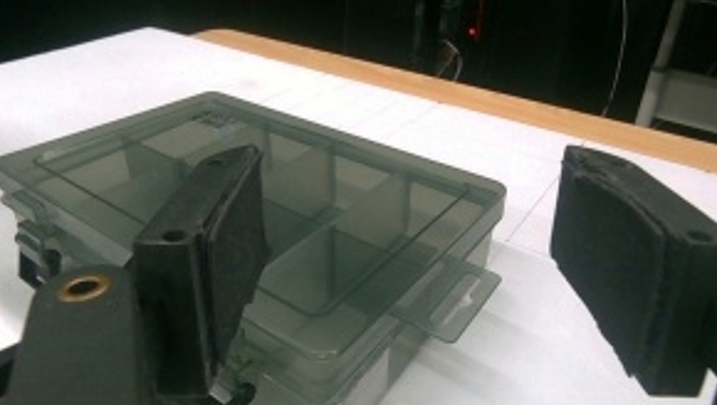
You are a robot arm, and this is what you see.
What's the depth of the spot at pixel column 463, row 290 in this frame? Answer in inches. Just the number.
7.9
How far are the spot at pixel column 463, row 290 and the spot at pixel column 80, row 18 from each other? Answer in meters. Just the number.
1.278
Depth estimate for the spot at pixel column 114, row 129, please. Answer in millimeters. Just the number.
284
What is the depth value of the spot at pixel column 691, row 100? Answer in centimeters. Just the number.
144.3
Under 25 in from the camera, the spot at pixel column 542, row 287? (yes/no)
yes
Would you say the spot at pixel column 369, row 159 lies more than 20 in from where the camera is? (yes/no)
no
